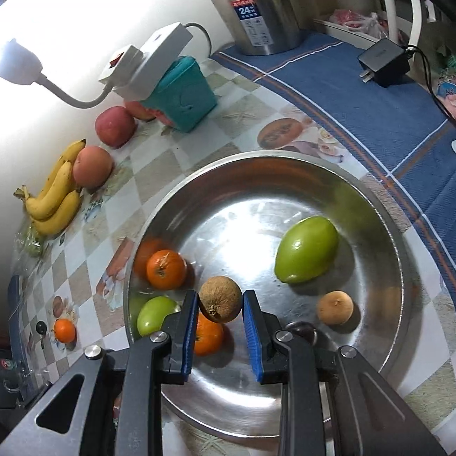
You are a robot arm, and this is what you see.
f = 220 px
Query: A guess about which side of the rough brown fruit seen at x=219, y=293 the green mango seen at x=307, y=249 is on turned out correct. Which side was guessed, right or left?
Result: right
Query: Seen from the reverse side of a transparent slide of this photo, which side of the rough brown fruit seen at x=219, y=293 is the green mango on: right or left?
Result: left
